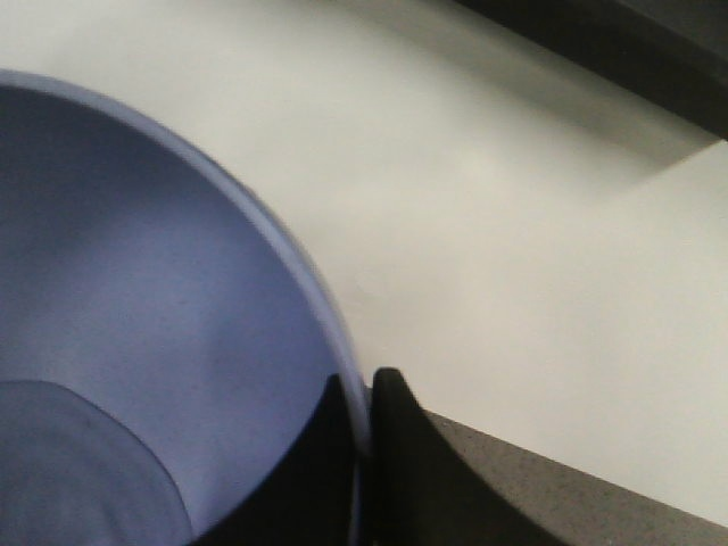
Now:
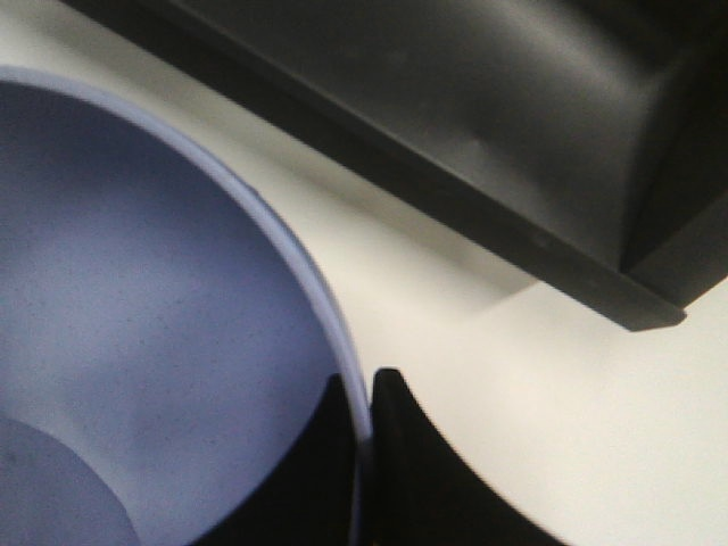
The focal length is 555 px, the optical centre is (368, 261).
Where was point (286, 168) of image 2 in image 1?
[385, 32]
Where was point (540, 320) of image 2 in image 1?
[701, 201]
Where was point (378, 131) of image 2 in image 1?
out of view
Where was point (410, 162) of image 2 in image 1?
out of view
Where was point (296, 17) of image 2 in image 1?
out of view
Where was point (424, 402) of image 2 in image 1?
[551, 300]
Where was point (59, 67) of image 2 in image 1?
out of view
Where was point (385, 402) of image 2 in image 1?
on the gripper
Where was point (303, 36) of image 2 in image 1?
out of view
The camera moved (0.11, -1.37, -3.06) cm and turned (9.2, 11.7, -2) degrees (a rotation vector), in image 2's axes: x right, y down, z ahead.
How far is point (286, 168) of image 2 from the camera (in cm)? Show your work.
Same point in image 1: (385, 32)
Lens distortion: small
Without the rotation = (385, 32) rotated by (-9.2, -11.7, 2) degrees = (279, 127)
Shift in y = 127 − 168 = -41 px
Pixels from centre = 127 − 261 = -134 px
Depth = (focal length × move down − pixels from centre × move ahead) ÷ shift = (555 × (-1.37) − (-134) × (-3.06)) ÷ (-41) = (-760.35 − 410.04) ÷ (-41) = -1170.39 ÷ (-41) = 28.5 cm
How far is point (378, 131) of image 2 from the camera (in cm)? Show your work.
Same point in image 1: out of view, so can't triangulate
Depth ≈ 20.4 cm
